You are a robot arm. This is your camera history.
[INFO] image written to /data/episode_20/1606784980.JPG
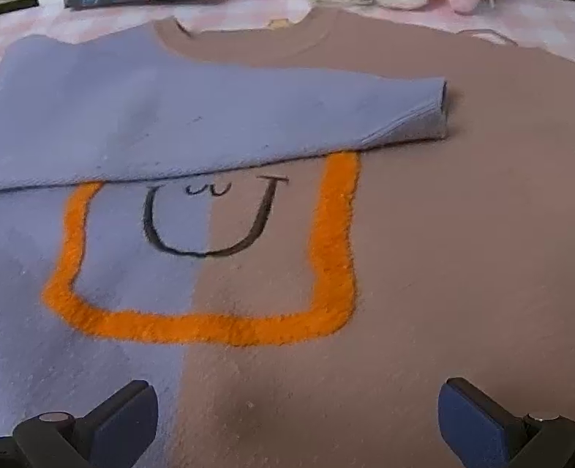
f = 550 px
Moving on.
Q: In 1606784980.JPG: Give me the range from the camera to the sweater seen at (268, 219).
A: 247mm
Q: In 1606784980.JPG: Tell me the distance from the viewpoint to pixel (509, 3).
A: 446mm
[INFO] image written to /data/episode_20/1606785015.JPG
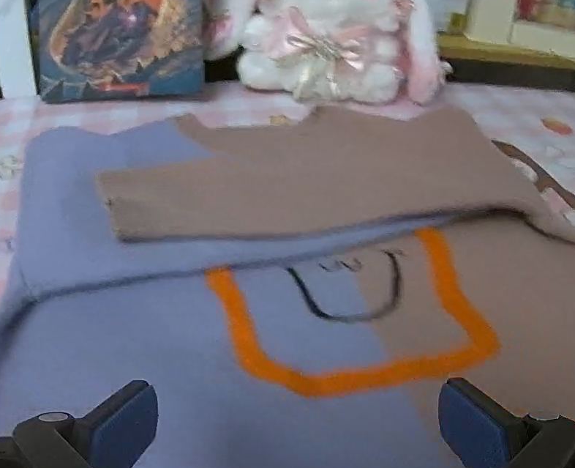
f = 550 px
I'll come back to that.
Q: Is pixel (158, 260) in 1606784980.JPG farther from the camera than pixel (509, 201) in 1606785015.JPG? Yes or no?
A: no
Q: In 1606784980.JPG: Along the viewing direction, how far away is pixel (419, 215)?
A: 243mm
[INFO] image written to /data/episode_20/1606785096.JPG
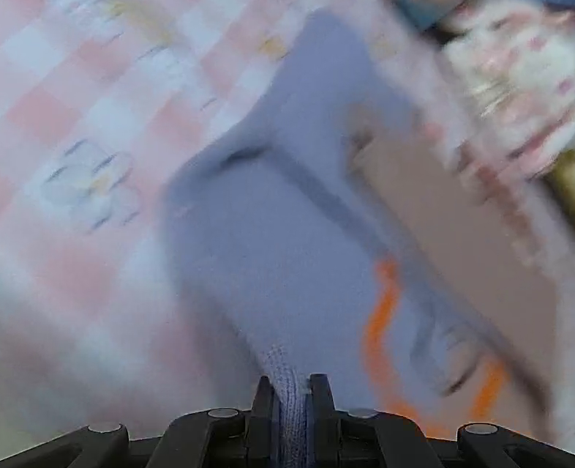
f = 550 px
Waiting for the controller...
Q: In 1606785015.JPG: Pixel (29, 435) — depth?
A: 86mm
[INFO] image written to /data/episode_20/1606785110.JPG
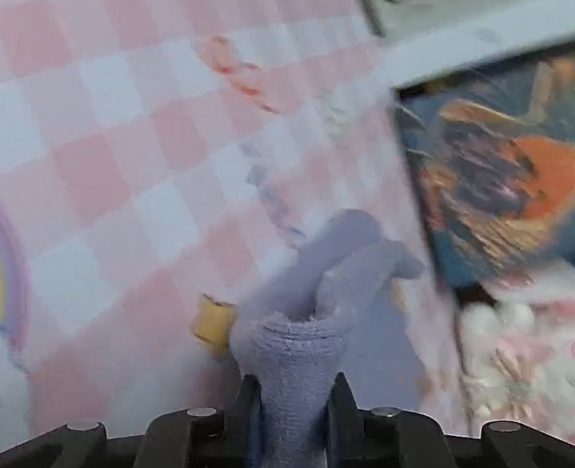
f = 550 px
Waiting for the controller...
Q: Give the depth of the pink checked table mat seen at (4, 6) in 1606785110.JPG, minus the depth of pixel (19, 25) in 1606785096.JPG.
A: -68mm
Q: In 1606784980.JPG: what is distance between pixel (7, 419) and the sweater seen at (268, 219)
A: 141mm
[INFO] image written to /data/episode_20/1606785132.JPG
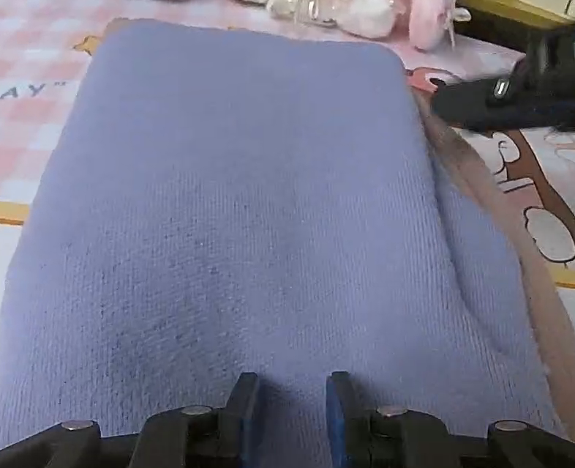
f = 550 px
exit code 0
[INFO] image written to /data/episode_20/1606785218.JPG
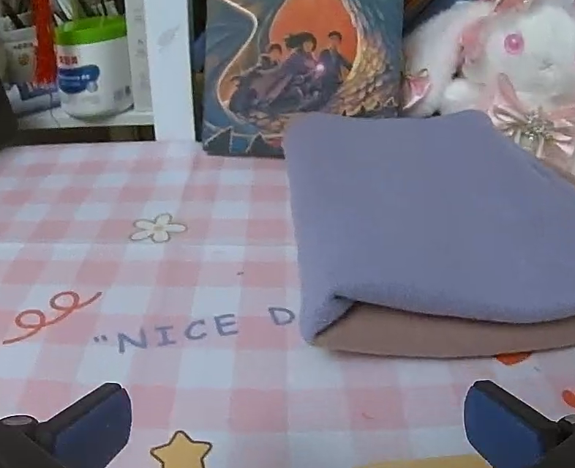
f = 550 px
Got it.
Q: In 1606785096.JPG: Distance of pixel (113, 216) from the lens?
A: 216mm
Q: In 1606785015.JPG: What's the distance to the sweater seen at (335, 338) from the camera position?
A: 266mm
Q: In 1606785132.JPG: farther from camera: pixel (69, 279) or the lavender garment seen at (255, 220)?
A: the lavender garment seen at (255, 220)
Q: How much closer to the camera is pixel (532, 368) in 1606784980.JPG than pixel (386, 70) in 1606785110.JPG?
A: 291mm
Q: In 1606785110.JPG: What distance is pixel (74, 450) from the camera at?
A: 83mm
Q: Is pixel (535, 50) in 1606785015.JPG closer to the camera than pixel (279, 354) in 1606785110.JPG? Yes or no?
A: no
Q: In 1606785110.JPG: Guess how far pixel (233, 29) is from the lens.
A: 270mm
